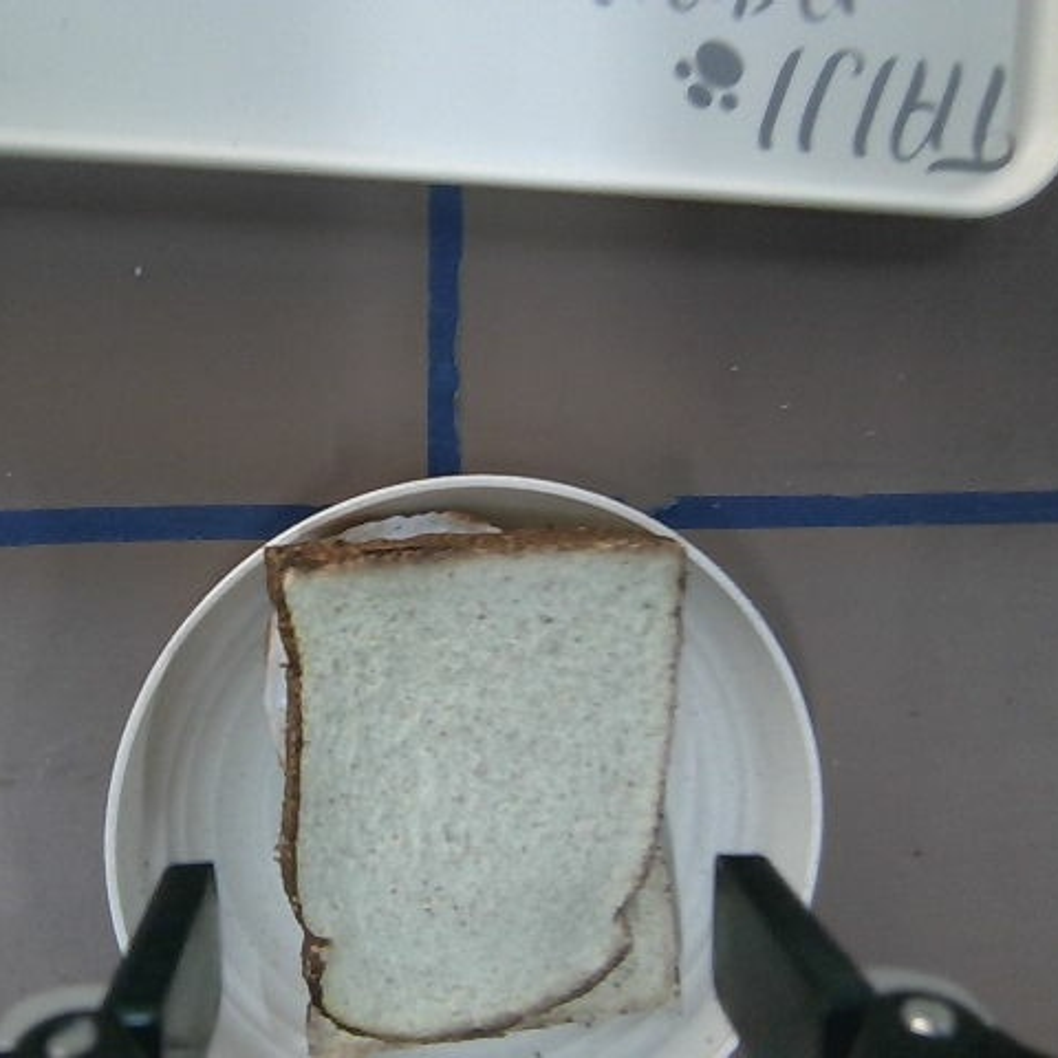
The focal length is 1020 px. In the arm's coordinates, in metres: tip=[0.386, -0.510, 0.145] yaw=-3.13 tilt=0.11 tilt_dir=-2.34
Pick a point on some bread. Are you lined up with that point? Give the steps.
Bread: pixel (470, 774)
Where the gripper would land: (407, 763)
Error right in the picture ~ 0.016 m
Error up in the picture ~ -0.004 m
Picture right, in the arm's axes = (cos(yaw), sin(yaw)) = (cos(-3.13), sin(-3.13)) = (-1.000, -0.012)
Picture up, in the arm's axes = (-sin(yaw), cos(yaw)) = (0.012, -1.000)
Move = error right * picture right + error up * picture up = 0.016 * (-1.000, -0.012) + (-0.004) * (0.012, -1.000) = (-0.016, 0.004) m
Goal = tip + move = (0.386, -0.510) + (-0.016, 0.004) = (0.370, -0.506) m
Length of the move = sqrt((-0.016)**2 + 0.004**2) = 0.016 m
Lined up (within 0.02 m)? 0.016 < 0.02, so yes
